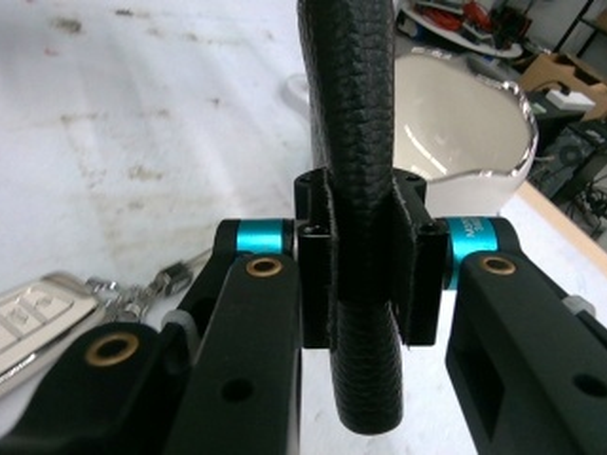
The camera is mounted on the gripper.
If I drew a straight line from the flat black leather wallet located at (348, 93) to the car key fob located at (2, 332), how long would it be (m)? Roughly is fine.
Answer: about 0.17 m
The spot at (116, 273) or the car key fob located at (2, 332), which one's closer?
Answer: the car key fob located at (2, 332)
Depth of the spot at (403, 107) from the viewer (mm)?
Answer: about 319 mm
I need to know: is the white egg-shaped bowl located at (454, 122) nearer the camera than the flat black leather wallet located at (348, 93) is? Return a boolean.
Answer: false
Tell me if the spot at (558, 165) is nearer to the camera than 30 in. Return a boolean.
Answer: false
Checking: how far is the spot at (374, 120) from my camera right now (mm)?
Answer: about 97 mm
